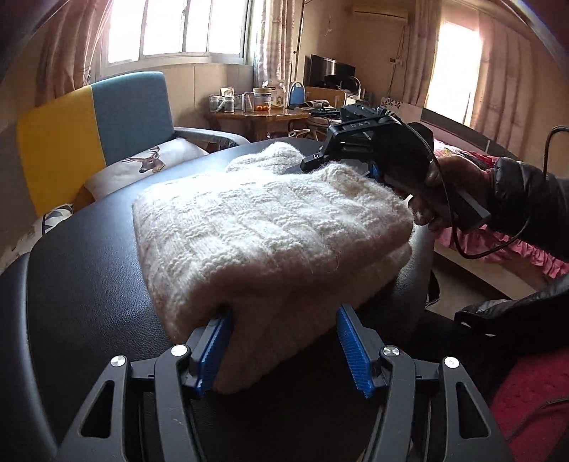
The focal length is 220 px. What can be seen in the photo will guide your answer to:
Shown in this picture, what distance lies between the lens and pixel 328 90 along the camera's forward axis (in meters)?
1.73

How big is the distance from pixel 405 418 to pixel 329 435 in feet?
0.36

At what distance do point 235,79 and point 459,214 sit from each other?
68.14 inches

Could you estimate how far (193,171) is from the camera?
443mm

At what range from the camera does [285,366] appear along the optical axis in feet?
0.51

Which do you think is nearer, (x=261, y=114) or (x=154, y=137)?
(x=154, y=137)

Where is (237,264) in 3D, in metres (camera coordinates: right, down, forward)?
(-0.022, 0.007, 0.100)

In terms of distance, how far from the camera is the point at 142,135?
0.74 metres

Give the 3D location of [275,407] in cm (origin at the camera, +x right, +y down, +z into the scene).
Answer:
(-0.6, 11.5, 12.9)

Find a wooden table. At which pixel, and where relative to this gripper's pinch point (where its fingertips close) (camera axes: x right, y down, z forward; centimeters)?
(259, 117), offset (-12.9, -74.7, 89.0)

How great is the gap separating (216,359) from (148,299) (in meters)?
0.15

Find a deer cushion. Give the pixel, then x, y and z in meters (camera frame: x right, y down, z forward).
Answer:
[149, 164], at (-0.506, -0.325, 0.669)

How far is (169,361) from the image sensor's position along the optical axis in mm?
64

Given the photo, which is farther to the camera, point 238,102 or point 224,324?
point 238,102

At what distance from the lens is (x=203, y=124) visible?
49.17 inches

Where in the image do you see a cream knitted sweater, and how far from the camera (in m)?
[263,227], 0.125 m

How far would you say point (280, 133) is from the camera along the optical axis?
1.34 m

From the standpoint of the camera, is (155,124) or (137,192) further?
(155,124)

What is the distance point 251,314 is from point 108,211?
388mm

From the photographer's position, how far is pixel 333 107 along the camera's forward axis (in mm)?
1684
